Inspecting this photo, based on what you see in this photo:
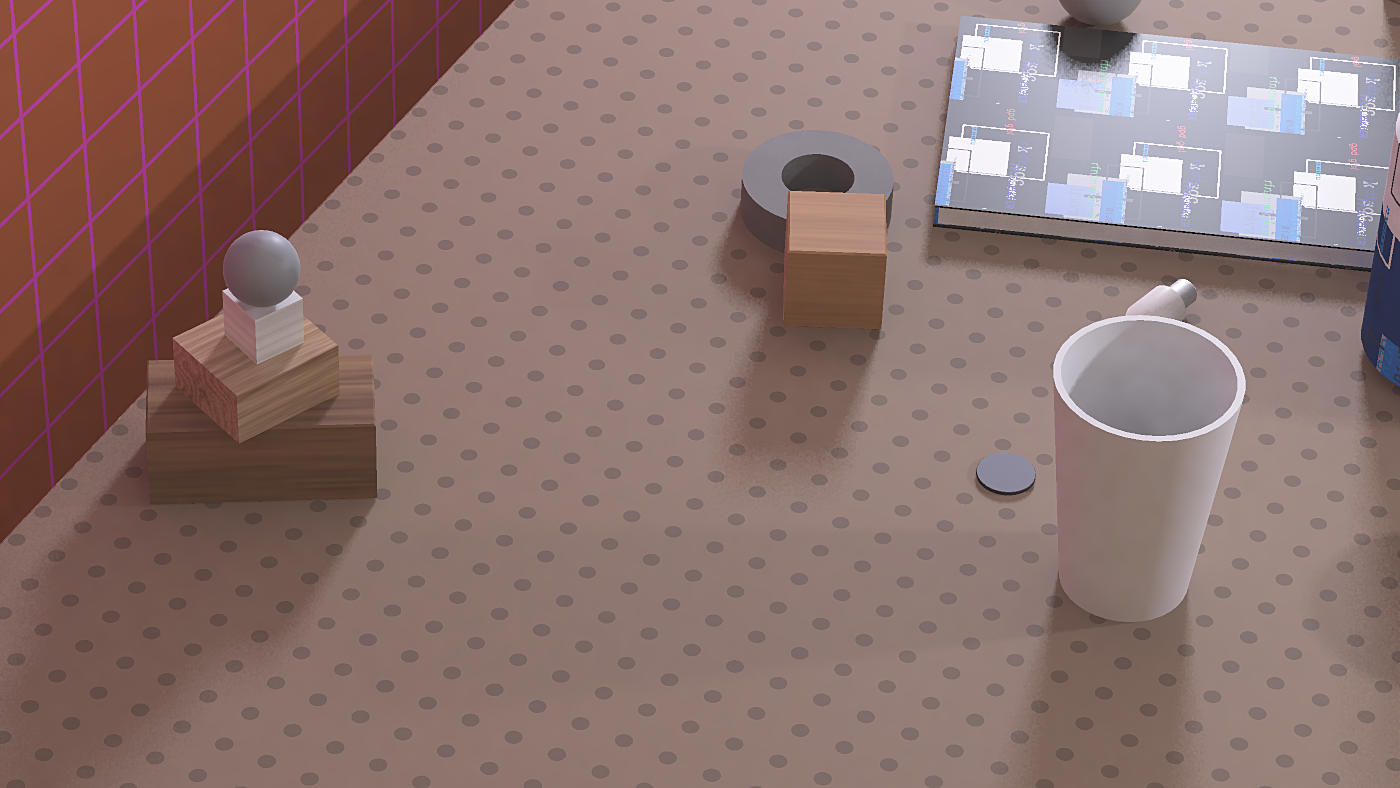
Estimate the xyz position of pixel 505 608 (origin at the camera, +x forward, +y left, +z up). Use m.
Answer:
(1.772, 0.077, -0.085)

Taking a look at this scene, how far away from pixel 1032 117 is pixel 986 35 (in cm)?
6.3

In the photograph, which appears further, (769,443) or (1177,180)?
(1177,180)

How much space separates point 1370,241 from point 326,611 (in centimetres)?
49.6

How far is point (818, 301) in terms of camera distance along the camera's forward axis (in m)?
1.897

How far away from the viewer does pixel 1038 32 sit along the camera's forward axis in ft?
6.731

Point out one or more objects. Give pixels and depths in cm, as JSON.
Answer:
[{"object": "block", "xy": [252, 385], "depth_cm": 176.9}, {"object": "ball", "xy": [261, 268], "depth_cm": 174.8}]

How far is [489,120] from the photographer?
200.9 centimetres

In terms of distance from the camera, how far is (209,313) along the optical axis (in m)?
2.090

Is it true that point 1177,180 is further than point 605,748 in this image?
Yes

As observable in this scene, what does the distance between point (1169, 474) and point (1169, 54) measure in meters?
0.378

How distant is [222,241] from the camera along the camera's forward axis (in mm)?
2077

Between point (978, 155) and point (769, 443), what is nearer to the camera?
point (769, 443)

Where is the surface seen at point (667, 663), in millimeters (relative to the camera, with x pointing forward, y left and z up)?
(1752, 13, -105)

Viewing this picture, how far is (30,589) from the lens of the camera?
1.772 meters

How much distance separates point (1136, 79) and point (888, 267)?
169 mm

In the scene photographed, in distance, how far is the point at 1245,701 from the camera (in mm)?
1746

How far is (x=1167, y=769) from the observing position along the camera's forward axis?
5.633 feet
